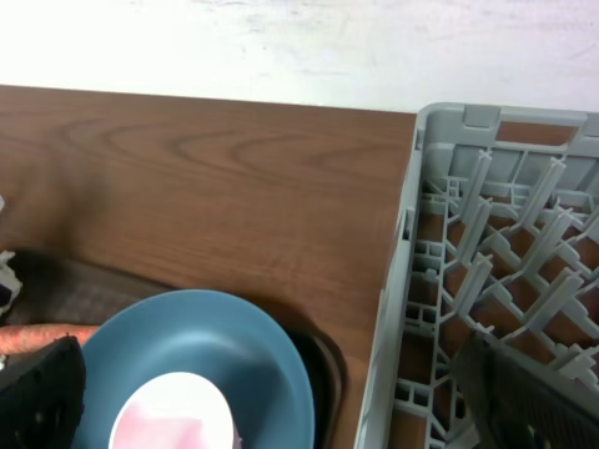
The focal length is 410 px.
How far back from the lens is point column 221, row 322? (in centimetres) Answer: 34.0 cm
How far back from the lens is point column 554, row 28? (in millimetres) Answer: 415 mm
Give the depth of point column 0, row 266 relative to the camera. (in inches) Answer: 15.9 in
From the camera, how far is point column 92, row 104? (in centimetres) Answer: 61.8 cm
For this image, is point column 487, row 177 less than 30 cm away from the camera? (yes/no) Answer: No
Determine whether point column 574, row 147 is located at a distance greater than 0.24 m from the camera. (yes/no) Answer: Yes
